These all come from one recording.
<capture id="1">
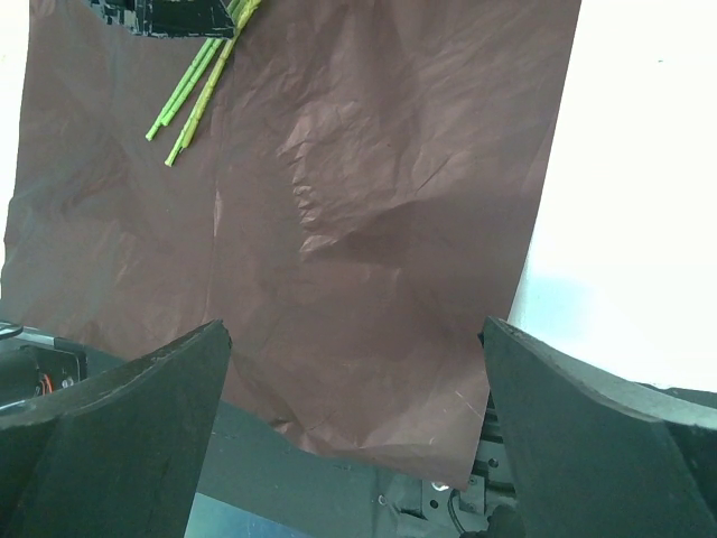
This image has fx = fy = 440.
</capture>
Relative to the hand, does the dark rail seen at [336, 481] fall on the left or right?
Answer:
Left
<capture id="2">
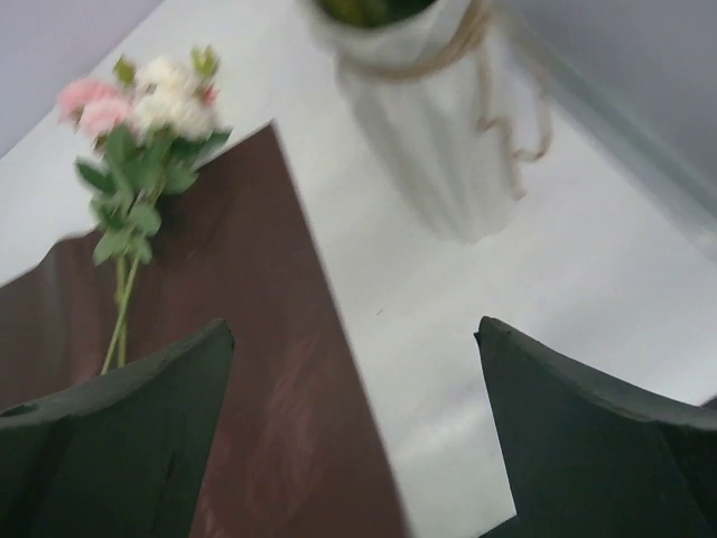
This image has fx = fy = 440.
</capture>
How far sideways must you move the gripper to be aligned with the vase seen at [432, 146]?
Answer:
3.7 centimeters right
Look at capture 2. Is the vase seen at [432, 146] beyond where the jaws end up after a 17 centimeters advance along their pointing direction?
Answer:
Nope
